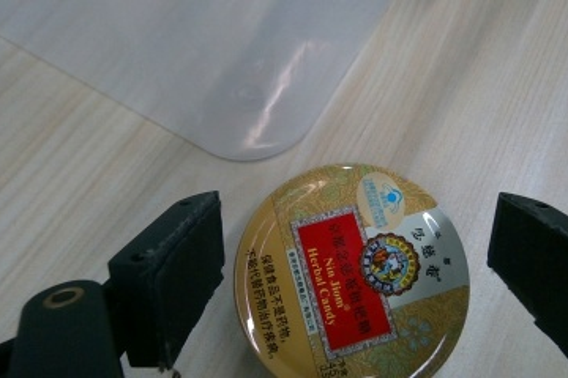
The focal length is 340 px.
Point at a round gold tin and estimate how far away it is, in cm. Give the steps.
Pixel: (351, 284)
Endpoints: (235, 270), (466, 270)
Apparent size = 466 − 235 = 231 px
Actual size ≈ 6.9 cm
Distance = focal length × actual size / apparent size = 340 × 6.9 / 231 = 10.2 cm
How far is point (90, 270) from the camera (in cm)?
12.0
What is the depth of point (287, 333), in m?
0.10
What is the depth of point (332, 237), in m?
0.10
